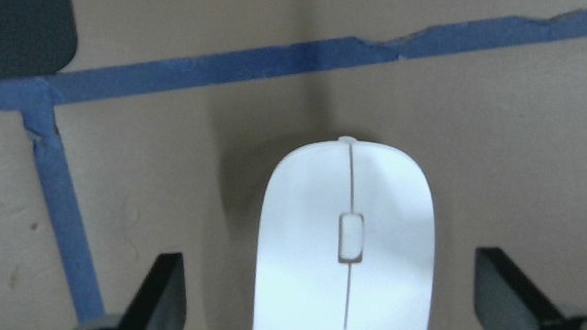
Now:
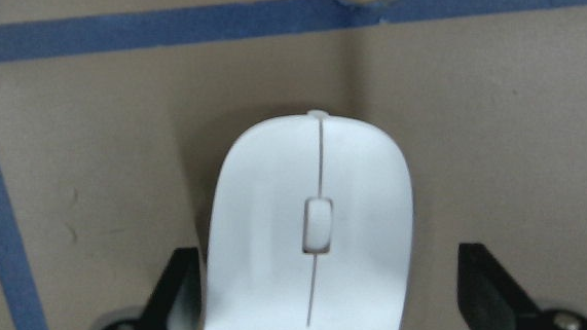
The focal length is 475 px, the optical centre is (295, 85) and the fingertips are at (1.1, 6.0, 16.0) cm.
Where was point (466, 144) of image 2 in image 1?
[479, 163]
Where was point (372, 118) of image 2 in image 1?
[395, 142]
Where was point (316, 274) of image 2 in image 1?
[351, 282]
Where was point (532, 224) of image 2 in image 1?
[543, 234]
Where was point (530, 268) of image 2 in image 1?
[546, 275]
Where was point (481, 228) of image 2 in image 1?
[497, 239]
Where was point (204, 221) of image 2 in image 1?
[248, 237]
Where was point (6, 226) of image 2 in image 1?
[78, 244]
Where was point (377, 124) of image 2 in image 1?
[400, 147]
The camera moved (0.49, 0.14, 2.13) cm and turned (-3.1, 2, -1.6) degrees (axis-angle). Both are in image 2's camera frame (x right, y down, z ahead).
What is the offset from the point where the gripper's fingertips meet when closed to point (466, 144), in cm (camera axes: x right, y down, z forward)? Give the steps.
Match in image 1: (479, 163)
Lens distortion: small
With the camera's turn undone = (479, 163) rotated by (3.1, -2, 1.6) degrees = (457, 141)
Shift in x = 457 - 466 = -9 px, too small to triangulate
Depth ≈ 14.8 cm
Right of the camera = (x - centre x) × depth / focal length = (466 - 295) × 14.8 / 475 = 5.3 cm
Down from the camera = (y - centre y) × depth / focal length = (144 - 85) × 14.8 / 475 = 1.8 cm
Offset = (right, down, depth) - fingertips = (5.3, 1.8, 14.8) - (1.1, 6.0, 16.0) = (4.2, -4.2, -1.2) cm
Between the fingers? no
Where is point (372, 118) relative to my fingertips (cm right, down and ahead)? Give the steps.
Match in image 1: (395, 142)
Lens distortion: small
With the camera's turn undone = (395, 142) rotated by (3.1, -2, 1.6) degrees = (376, 118)
Shift in x = 376 - 372 = 4 px, too small to triangulate
Depth ≈ 14.2 cm
Right of the camera = (x - centre x) × depth / focal length = (372 - 295) × 14.2 / 475 = 2.3 cm
Down from the camera = (y - centre y) × depth / focal length = (118 - 85) × 14.2 / 475 = 1.0 cm
Offset = (right, down, depth) - fingertips = (2.3, 1.0, 14.2) - (1.1, 6.0, 16.0) = (1.2, -5.0, -1.8) cm
Between the fingers? no
